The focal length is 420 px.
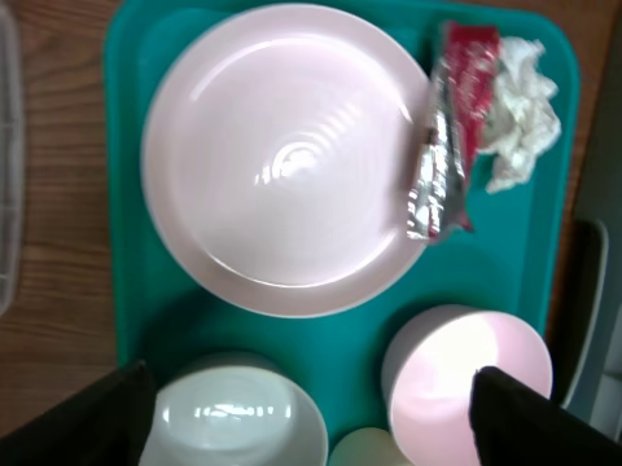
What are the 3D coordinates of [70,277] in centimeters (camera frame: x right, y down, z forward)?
(-14.8, 2.8, 26.0)

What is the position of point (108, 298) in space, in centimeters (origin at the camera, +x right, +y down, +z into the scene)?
(-12.8, 4.1, 26.6)

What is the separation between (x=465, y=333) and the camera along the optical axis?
31.6cm

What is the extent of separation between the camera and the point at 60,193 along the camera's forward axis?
250 millimetres

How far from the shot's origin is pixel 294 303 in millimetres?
273

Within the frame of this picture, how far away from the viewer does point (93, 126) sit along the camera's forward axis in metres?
0.246

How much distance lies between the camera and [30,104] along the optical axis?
0.238 m

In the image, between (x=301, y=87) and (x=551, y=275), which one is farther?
(x=551, y=275)

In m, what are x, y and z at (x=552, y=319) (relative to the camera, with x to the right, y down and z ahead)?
(0.195, 0.070, 0.335)

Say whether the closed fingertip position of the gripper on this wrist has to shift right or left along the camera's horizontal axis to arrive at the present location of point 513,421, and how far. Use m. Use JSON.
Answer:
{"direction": "right", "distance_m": 0.037}

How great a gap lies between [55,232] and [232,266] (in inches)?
4.23

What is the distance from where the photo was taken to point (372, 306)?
29.9cm

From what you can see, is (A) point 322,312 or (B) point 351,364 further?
(B) point 351,364

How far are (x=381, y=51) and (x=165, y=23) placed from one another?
0.415 ft

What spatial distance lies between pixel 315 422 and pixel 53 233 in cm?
19.7

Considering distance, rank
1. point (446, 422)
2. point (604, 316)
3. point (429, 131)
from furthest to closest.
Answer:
point (446, 422), point (604, 316), point (429, 131)

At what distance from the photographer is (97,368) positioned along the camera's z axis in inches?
10.77

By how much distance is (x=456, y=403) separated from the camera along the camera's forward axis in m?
0.328

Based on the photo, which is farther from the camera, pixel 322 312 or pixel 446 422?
pixel 446 422

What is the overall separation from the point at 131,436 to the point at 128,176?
0.189m

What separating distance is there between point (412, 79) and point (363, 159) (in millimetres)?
57

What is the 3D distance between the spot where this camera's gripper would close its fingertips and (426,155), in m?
0.189

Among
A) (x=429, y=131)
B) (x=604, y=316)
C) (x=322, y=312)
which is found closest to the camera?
(x=429, y=131)

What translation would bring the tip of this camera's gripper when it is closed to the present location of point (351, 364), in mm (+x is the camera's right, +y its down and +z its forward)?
(30, 61, 210)

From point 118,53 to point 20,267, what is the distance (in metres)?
0.140

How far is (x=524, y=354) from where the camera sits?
29.7 centimetres

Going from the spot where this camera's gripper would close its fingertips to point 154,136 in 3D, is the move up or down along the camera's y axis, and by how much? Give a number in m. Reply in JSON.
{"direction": "up", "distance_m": 0.088}
